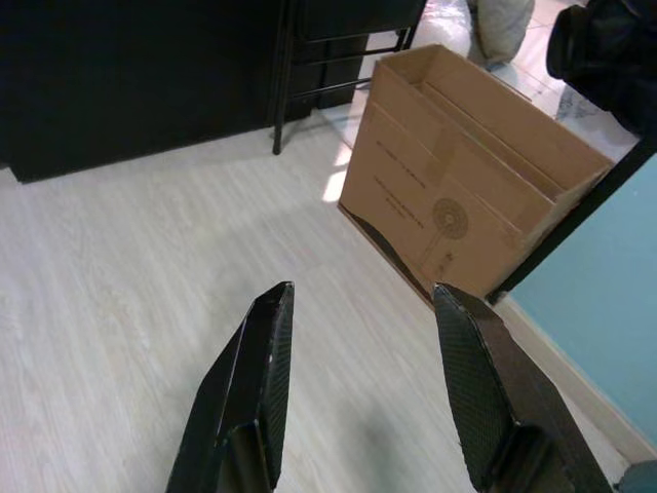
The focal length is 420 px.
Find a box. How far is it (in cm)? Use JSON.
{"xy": [467, 195], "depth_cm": 73.5}
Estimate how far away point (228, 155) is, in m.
1.121
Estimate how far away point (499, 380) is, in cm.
7.2
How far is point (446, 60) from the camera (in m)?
0.852
